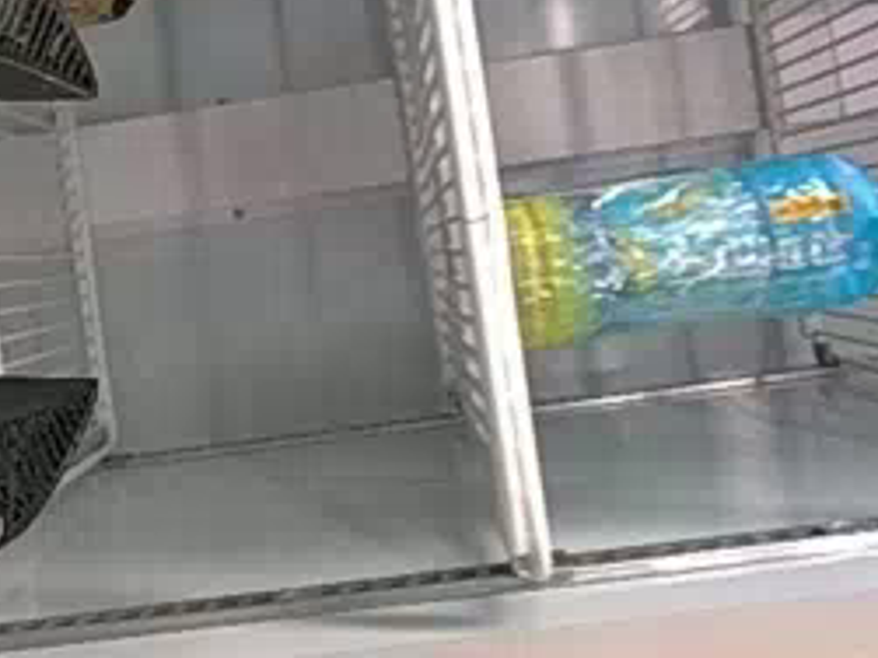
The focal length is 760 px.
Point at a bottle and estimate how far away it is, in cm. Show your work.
Location: (760, 239)
Edges: (737, 171), (757, 313)
Apparent size = sqrt((757 - 737)^2 + (313 - 171)^2) = 143 px
Real size: about 5.9 cm
Depth = focal length * real size / apparent size = 760 * 5.9 / 143 = 31.4 cm
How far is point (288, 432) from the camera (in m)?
0.62
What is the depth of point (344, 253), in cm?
63.0
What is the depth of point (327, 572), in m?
0.34
